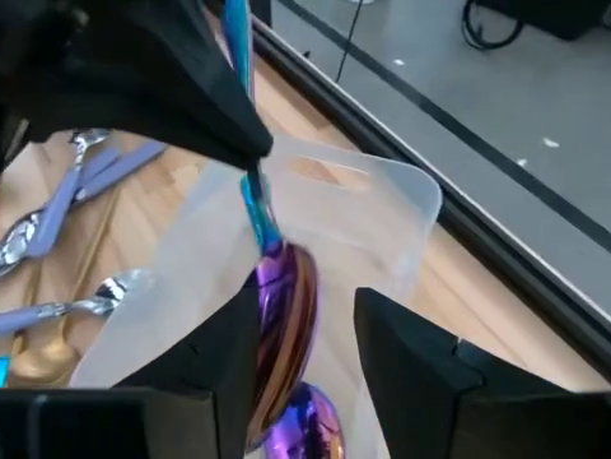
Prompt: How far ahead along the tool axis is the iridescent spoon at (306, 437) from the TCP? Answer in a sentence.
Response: For the fingertips to be even with the iridescent spoon at (306, 437), the arm must advance 68 mm.

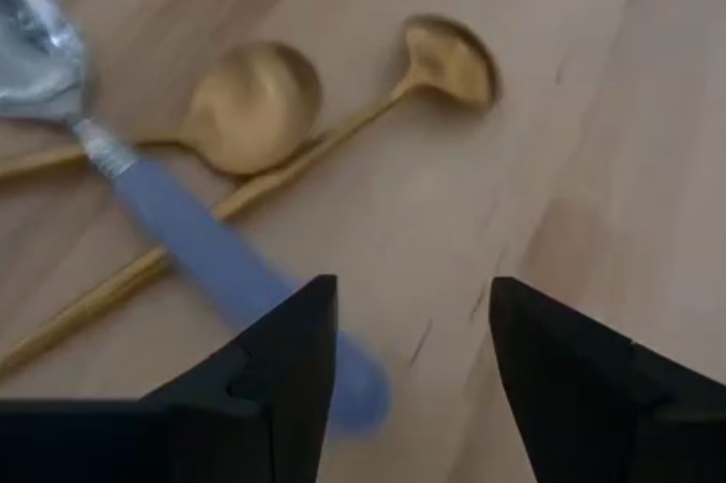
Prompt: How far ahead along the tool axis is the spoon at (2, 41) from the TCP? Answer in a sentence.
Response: For the fingertips to be even with the spoon at (2, 41), the arm must advance 43 mm.

